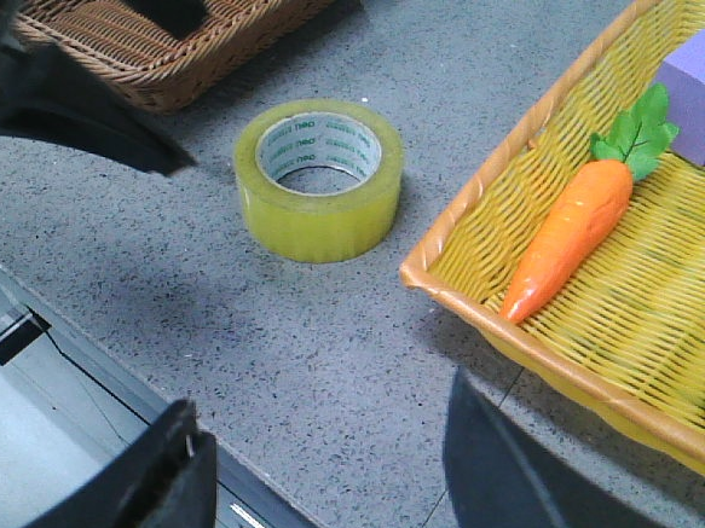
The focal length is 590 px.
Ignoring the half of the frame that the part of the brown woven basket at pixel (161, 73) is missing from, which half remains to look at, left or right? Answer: left
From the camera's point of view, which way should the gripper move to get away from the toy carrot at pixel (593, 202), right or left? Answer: left
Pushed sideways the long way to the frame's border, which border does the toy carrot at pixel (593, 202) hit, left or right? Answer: left
